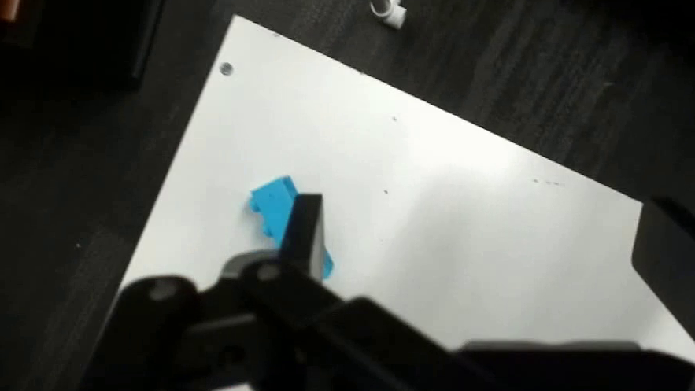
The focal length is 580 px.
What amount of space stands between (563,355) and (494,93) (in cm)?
110.7

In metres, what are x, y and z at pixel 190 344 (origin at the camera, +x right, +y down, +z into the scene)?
(-0.027, 0.026, 0.102)

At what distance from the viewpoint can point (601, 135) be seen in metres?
1.134

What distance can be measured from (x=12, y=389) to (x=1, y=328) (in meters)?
0.135

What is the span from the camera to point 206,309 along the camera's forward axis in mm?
112

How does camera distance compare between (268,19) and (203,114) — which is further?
(268,19)

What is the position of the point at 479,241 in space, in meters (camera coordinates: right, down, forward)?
(0.083, 0.029, 0.358)

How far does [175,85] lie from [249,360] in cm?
116.3

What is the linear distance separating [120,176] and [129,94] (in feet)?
0.568

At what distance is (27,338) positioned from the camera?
127.6 cm

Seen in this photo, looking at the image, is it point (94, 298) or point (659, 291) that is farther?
point (94, 298)

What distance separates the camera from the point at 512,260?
0.357m

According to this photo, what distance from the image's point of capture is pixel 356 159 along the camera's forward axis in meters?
0.360

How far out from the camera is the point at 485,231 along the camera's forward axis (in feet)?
1.171

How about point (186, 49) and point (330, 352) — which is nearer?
point (330, 352)

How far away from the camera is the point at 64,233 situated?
1.249 meters

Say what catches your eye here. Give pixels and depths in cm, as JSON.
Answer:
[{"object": "blue brick", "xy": [275, 205], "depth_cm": 33.3}]

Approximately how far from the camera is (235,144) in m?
0.365
